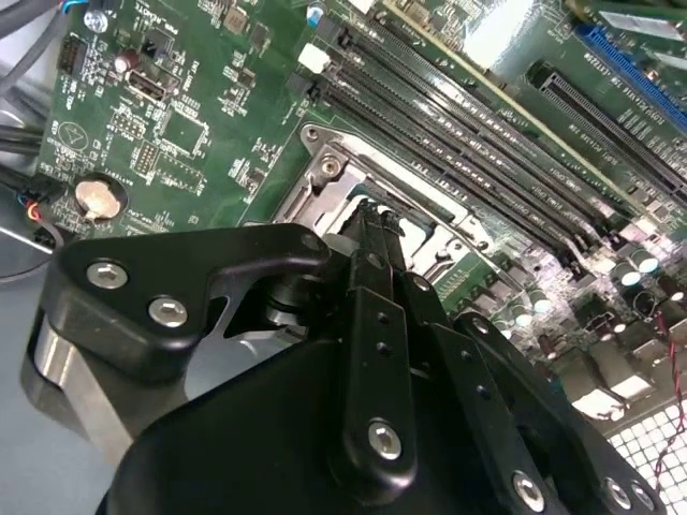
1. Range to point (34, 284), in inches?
7.6 in
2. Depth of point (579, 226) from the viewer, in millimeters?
188 mm
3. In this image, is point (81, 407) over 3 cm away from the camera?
yes
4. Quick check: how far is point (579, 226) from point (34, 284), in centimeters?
24.7 cm
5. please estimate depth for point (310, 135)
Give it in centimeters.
17.5 cm
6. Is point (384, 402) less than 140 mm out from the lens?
yes
